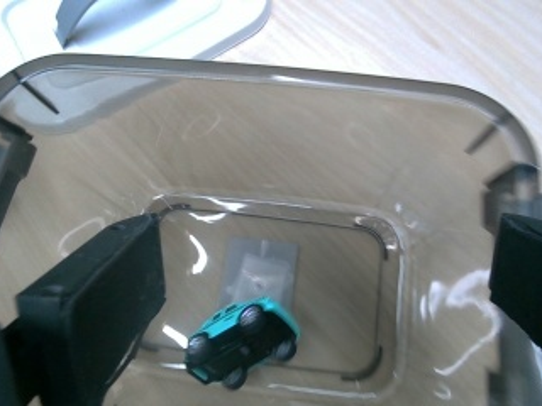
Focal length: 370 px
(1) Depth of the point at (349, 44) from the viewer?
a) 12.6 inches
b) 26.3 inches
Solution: a)
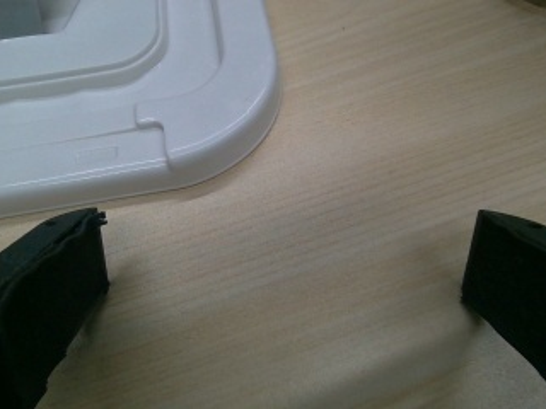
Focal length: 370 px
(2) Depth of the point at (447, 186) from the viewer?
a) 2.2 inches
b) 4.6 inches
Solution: b)
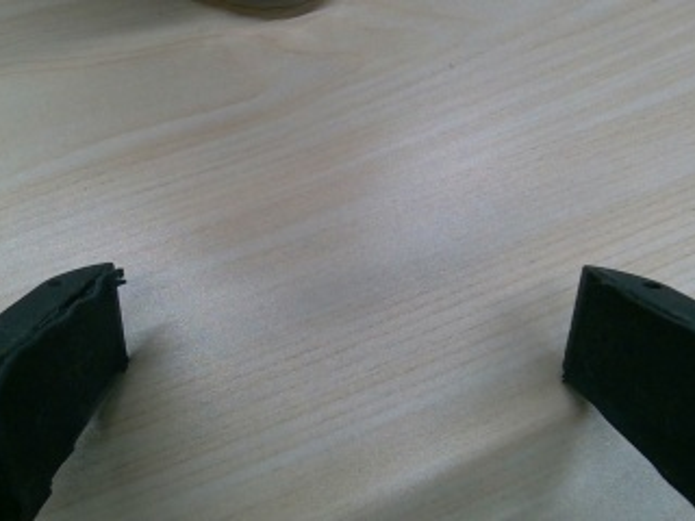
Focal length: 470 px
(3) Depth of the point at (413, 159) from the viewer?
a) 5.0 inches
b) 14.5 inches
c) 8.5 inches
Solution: a)
